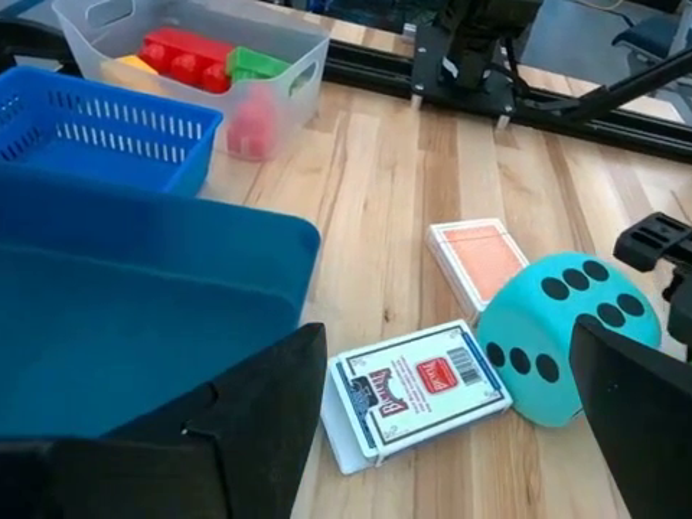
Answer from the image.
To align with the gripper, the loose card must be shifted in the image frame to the left.
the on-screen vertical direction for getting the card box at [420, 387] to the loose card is up
